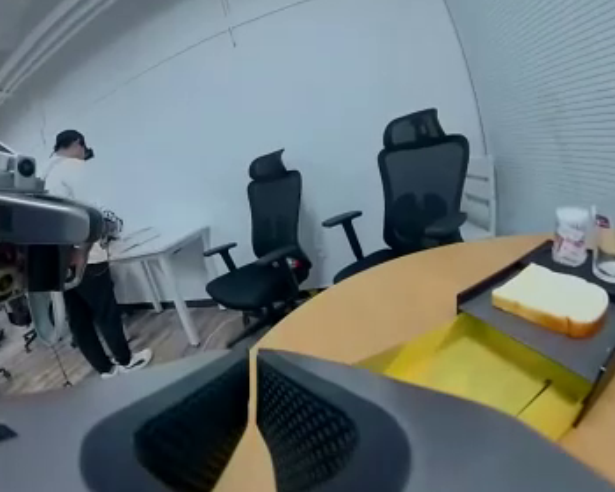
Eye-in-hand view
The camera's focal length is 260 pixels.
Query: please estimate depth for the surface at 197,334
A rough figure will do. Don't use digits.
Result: one hundred seventy-seven centimetres
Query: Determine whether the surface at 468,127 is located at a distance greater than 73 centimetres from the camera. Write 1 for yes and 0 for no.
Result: 1
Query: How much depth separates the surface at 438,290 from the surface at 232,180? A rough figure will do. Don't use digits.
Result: one hundred thirty-seven centimetres
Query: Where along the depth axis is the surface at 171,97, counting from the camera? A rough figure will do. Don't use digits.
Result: one hundred seventy-three centimetres
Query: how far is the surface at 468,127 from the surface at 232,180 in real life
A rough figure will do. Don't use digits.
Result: one hundred sixty-six centimetres
